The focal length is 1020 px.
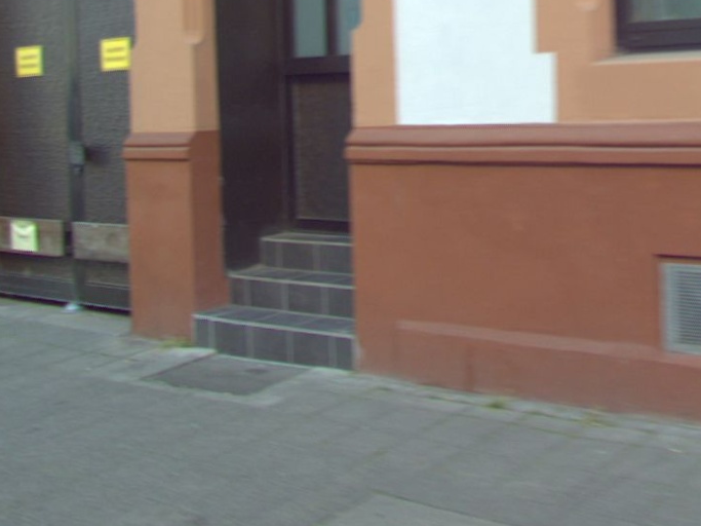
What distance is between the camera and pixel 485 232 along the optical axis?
4.74 metres

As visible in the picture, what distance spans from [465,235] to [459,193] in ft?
0.64

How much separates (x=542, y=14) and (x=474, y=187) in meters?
0.83

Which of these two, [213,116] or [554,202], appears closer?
[554,202]

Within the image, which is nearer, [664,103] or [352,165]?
[664,103]

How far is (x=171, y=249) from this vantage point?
6.30 metres

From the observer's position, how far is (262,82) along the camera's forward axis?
643 cm

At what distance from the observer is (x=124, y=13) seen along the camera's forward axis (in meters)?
6.96

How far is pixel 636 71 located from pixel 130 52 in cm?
386

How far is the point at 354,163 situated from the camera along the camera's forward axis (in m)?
5.21

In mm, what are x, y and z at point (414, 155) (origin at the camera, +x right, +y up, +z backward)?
(311, 499, -4948)

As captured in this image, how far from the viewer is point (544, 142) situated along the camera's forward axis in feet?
14.5

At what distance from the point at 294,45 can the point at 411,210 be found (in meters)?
1.87

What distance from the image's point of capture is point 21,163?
26.3 ft

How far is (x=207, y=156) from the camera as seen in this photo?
6.20 metres

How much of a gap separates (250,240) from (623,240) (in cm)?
288

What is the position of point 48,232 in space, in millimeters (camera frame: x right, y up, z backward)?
(-2014, 233, -7606)

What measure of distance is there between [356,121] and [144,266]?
1.84 metres

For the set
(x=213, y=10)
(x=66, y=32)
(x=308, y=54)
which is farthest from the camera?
(x=66, y=32)

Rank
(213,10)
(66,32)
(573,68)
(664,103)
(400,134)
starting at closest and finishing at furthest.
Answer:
1. (664,103)
2. (573,68)
3. (400,134)
4. (213,10)
5. (66,32)

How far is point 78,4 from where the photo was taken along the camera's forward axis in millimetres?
7228

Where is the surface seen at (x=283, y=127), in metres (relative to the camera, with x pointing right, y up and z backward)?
(-0.40, 0.83, -6.57)
